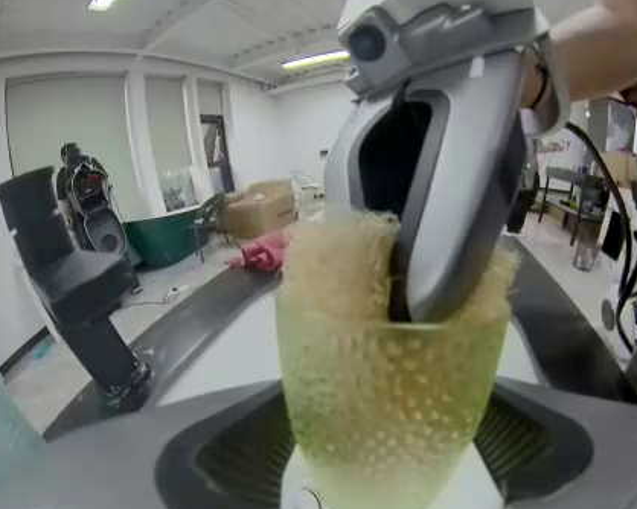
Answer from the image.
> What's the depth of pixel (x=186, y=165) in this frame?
3.62 metres
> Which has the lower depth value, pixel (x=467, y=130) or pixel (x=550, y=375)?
Pixel (x=467, y=130)
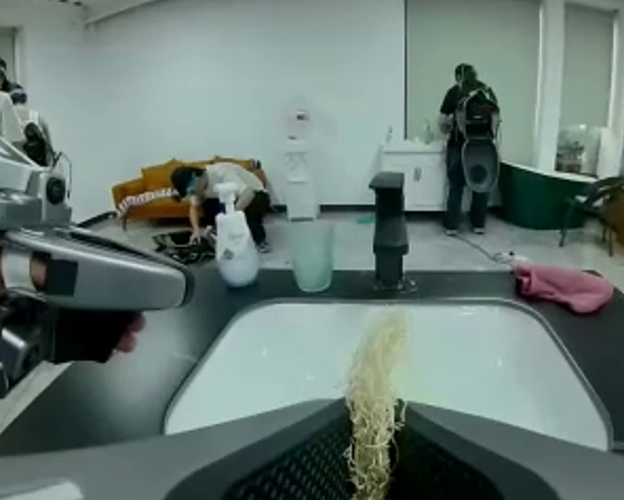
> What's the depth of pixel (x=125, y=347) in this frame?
0.21 metres
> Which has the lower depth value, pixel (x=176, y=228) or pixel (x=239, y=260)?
Pixel (x=239, y=260)
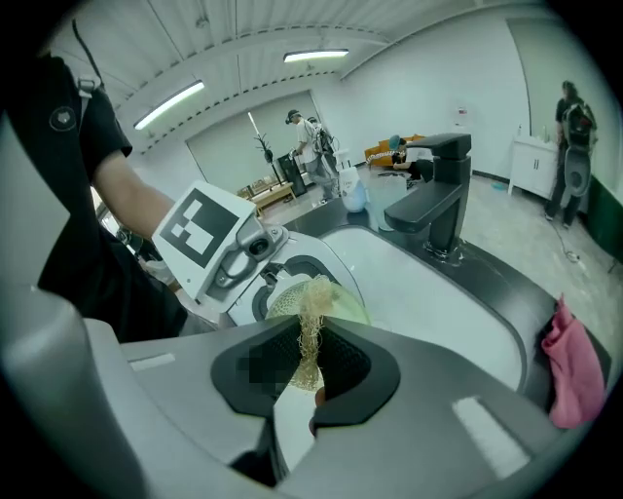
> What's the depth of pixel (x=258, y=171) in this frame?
3.66 metres
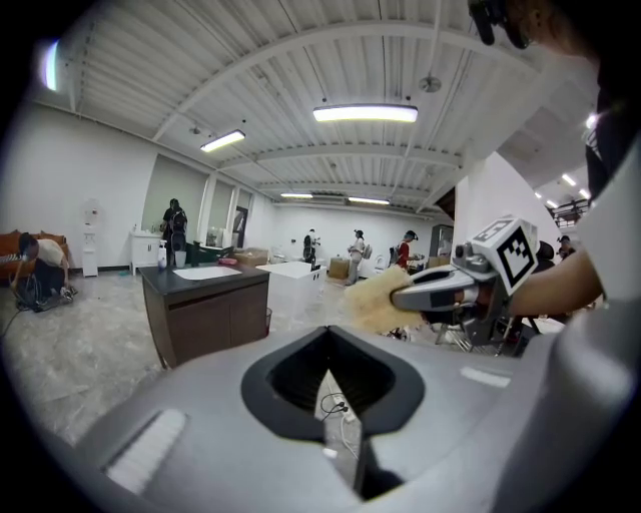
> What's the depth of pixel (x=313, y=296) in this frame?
2.65 metres
